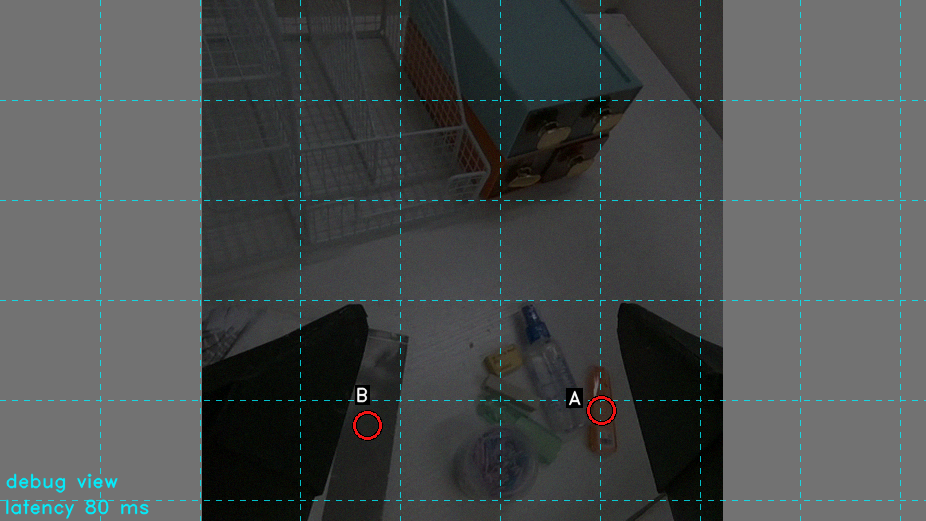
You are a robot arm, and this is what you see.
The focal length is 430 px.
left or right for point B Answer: left
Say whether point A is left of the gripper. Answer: no
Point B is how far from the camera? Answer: roughly 35.6 centimetres
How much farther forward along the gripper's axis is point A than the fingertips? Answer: roughly 7.1 centimetres
